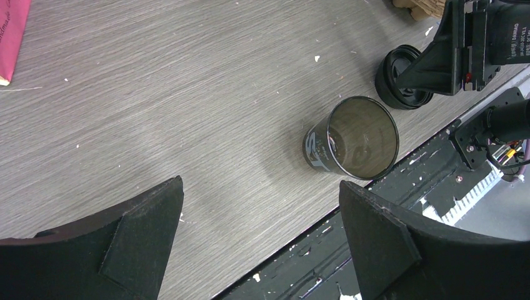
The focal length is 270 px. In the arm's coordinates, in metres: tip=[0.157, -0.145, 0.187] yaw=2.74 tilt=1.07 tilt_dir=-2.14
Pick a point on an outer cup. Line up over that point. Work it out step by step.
Outer cup: pixel (350, 147)
Going straight down, the gripper lands at: (216, 190)
Gap right in the picture ≈ 0.170 m
Gap up in the picture ≈ 0.058 m
Picture right, in the arm's axes = (cos(yaw), sin(yaw)) = (cos(2.74), sin(2.74)) = (-0.920, 0.391)
Picture up, in the arm's axes = (-sin(yaw), cos(yaw)) = (-0.391, -0.920)
Move = gap right · picture right + gap up · picture up = 0.170 · (-0.920, 0.391) + 0.058 · (-0.391, -0.920) = (-0.179, 0.013) m
New position = tip + move = (0.157, -0.145) + (-0.179, 0.013) = (-0.022, -0.132) m
Length of the move = √((-0.179)² + 0.013²) = 0.179 m
Already lined up (within 0.02 m)? 0.179 ≥ 0.02, so no
